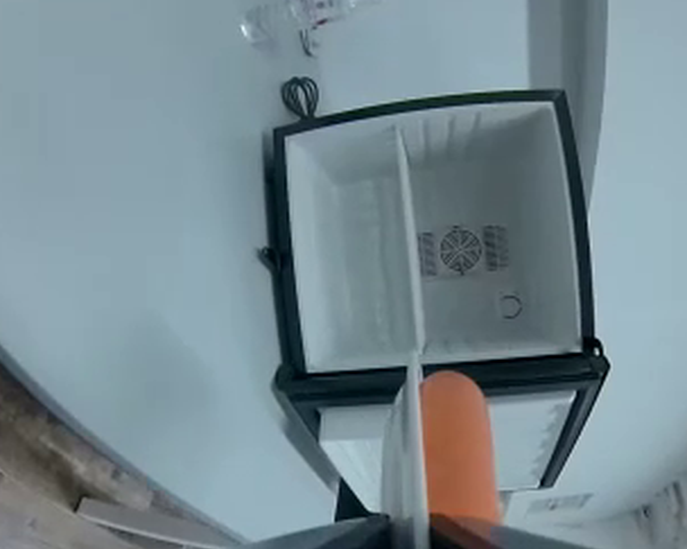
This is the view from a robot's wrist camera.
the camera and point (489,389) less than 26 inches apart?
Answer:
Yes.
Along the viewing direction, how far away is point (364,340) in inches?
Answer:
27.0
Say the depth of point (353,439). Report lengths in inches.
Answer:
17.1
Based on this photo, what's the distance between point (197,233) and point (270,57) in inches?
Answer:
17.0
